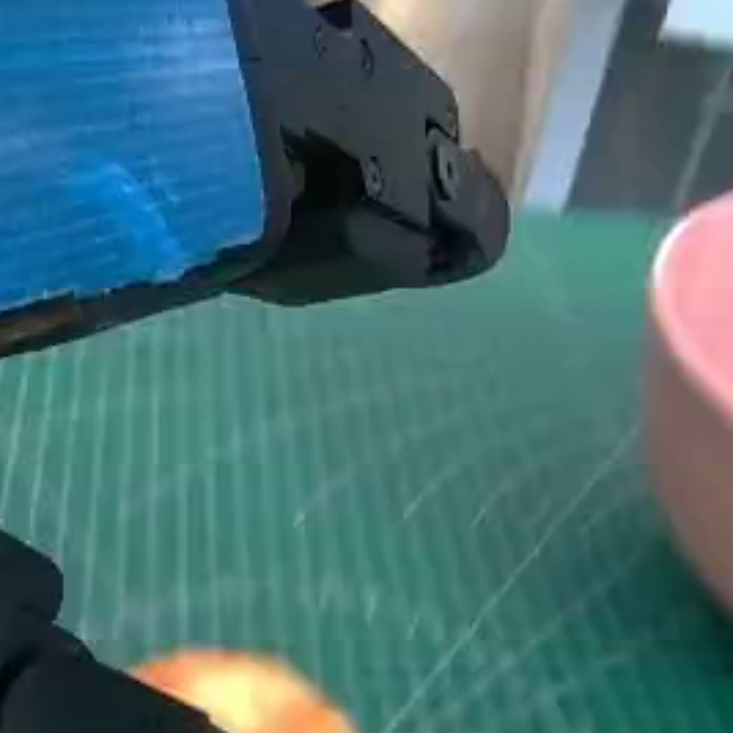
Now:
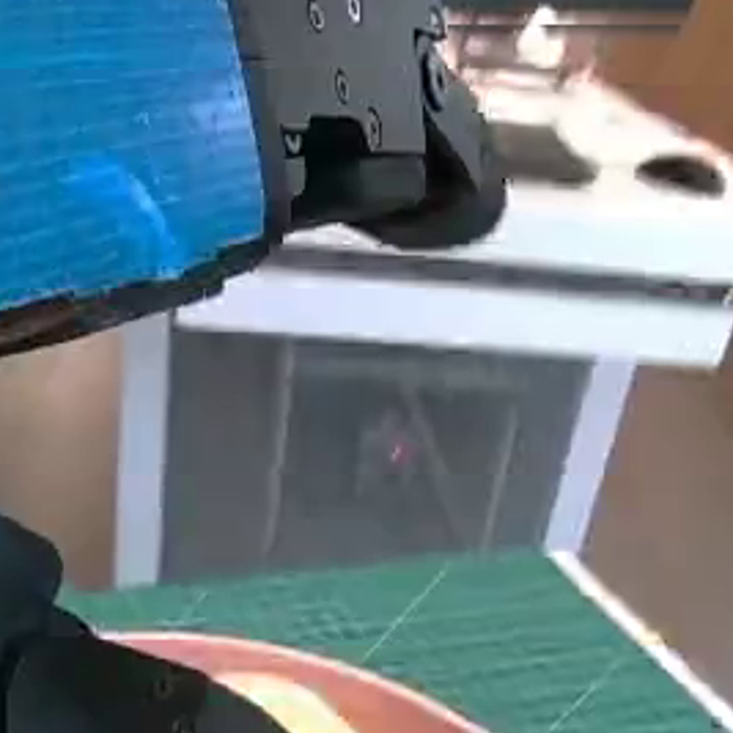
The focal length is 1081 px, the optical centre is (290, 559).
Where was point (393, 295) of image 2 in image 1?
out of view
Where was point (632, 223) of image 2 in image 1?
out of view
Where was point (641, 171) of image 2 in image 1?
out of view
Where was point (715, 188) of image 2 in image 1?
out of view
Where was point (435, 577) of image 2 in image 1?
out of view
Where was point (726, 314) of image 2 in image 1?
out of view
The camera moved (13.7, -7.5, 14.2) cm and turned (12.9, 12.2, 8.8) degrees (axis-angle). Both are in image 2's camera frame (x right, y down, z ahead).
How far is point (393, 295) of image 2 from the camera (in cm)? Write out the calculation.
Match in image 1: out of view, so can't triangulate
Depth ≈ 100.2 cm
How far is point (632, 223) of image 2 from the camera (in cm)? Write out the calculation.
Match in image 1: out of view, so can't triangulate
Depth ≈ 96.4 cm
